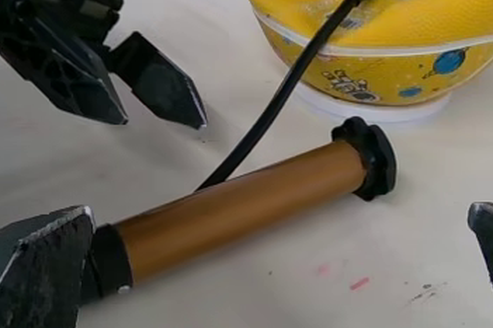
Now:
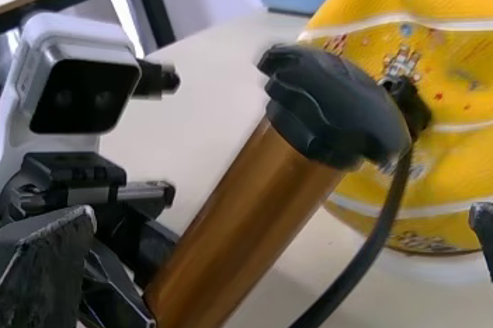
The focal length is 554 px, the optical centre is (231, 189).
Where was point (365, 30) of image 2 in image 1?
out of view
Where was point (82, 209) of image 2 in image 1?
on the gripper
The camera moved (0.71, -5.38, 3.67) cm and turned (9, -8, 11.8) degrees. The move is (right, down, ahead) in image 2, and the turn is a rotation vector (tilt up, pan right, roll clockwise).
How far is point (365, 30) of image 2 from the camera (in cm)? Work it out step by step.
Same point in image 1: out of view, so can't triangulate
Estimated depth ≈ 31.0 cm
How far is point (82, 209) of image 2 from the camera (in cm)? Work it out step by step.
Same point in image 1: it moves with the camera, so can't triangulate
Estimated depth ≈ 9.9 cm
